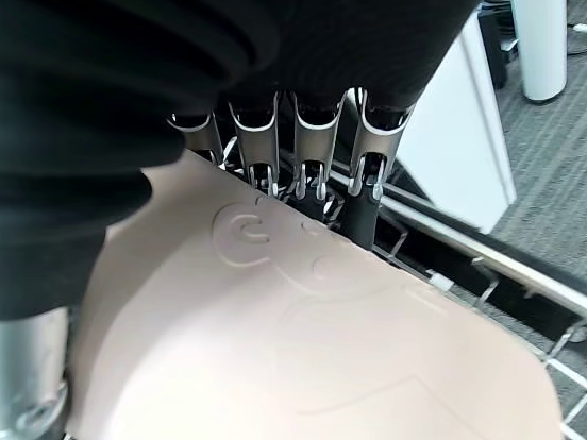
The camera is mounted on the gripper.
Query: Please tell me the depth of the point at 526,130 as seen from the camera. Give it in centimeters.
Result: about 89.7 cm
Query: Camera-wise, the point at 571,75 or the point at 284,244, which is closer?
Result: the point at 284,244
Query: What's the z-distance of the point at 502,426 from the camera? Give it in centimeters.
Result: about 8.0 cm
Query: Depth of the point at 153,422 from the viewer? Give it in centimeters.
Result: about 6.8 cm
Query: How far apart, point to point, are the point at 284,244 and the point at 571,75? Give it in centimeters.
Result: about 115.8 cm
